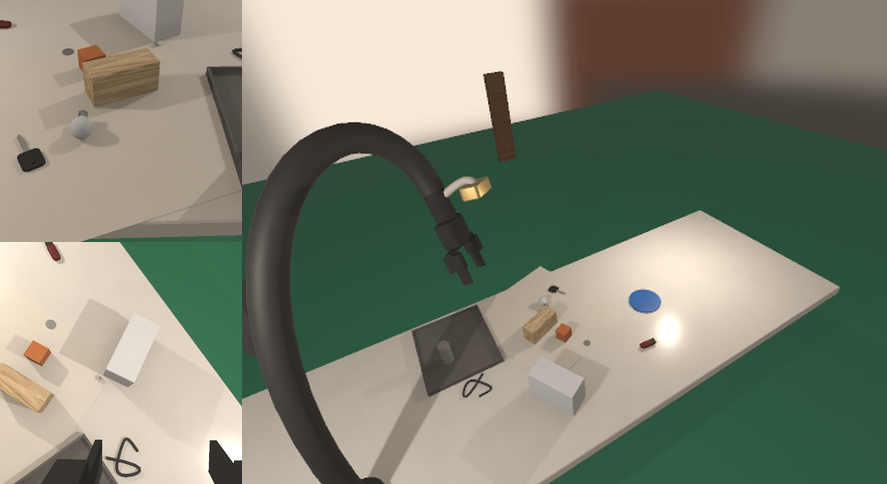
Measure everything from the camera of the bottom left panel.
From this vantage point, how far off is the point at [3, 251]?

About 52.6 centimeters.

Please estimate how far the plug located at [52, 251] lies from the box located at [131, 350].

About 28.2 centimeters.

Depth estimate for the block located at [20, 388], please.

About 42.9 centimeters.

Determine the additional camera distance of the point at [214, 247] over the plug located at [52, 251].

About 111.9 centimeters.

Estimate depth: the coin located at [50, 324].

About 50.6 centimeters.

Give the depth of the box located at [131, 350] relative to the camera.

About 43.7 centimeters.

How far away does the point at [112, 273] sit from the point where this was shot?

About 54.7 centimeters.

